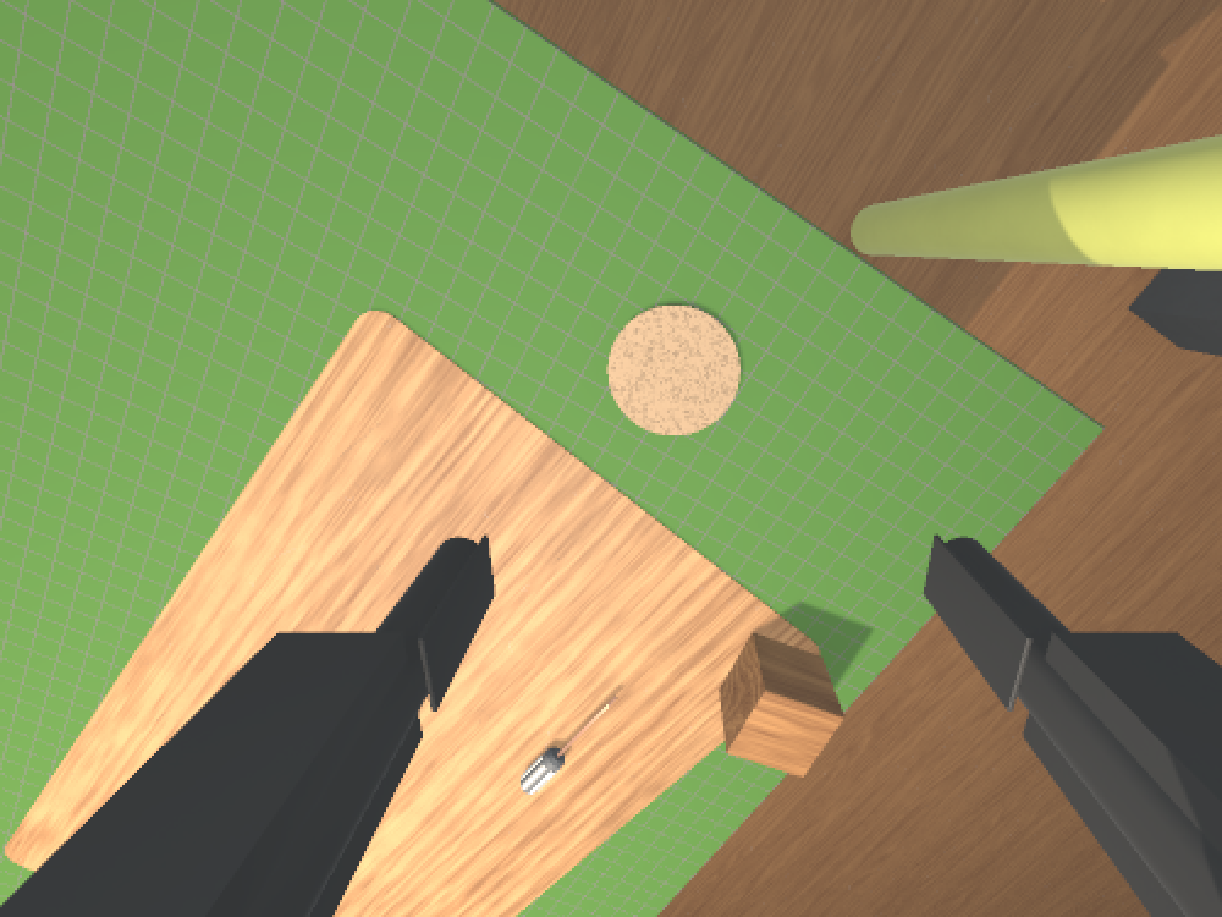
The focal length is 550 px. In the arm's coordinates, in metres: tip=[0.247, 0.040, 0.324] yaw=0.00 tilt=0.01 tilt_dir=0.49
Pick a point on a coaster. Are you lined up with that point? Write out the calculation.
Coaster: pixel (673, 370)
Going straight down, the gripper lands at: (683, 368)
Offset right in the picture ≈ -0.007 m
Offset up in the picture ≈ -0.002 m
Picture right, in the arm's axes = (cos(yaw), sin(yaw)) = (cos(0.00), sin(0.00)) = (1.000, 0.000)
Picture up, in the arm's axes = (-sin(yaw), cos(yaw)) = (0.000, 1.000)
Move = offset right × picture right + offset up × picture up = -0.007 × (1.000, 0.000) + (-0.002) × (0.000, 1.000) = (-0.007, -0.002) m
New position = tip + move = (0.247, 0.040) + (-0.007, -0.002) = (0.240, 0.038) m
Length of the move = √((-0.007)² + (-0.002)²) = 0.007 m
Lined up (within 0.02 m)? 0.007 < 0.02, so yes
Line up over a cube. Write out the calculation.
Cube: pixel (778, 705)
Going straight down, the gripper lands at: (683, 368)
Offset right in the picture ≈ 0.066 m
Offset up in the picture ≈ -0.223 m
Picture right, in the arm's axes = (cos(yaw), sin(yaw)) = (cos(0.00), sin(0.00)) = (1.000, 0.000)
Picture up, in the arm's axes = (-sin(yaw), cos(yaw)) = (0.000, 1.000)
Move = offset right × picture right + offset up × picture up = 0.066 × (1.000, 0.000) + (-0.223) × (0.000, 1.000) = (0.066, -0.223) m
New position = tip + move = (0.247, 0.040) + (0.066, -0.223) = (0.313, -0.183) m
Length of the move = √(0.066² + (-0.223)²) = 0.233 m
Lined up before moving (within 0.02 m)? 0.233 ≥ 0.02, so no
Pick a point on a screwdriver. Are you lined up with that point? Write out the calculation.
Screwdriver: pixel (551, 761)
Going straight down, the gripper lands at: (683, 368)
Offset right in the picture ≈ -0.107 m
Offset up in the picture ≈ -0.328 m
Picture right, in the arm's axes = (cos(yaw), sin(yaw)) = (cos(0.00), sin(0.00)) = (1.000, 0.000)
Picture up, in the arm's axes = (-sin(yaw), cos(yaw)) = (0.000, 1.000)
Move = offset right × picture right + offset up × picture up = -0.107 × (1.000, 0.000) + (-0.328) × (0.000, 1.000) = (-0.107, -0.328) m
New position = tip + move = (0.247, 0.040) + (-0.107, -0.328) = (0.140, -0.288) m
Length of the move = √((-0.107)² + (-0.328)²) = 0.345 m
Lined up (within 0.02 m)? 0.345 ≥ 0.02, so no
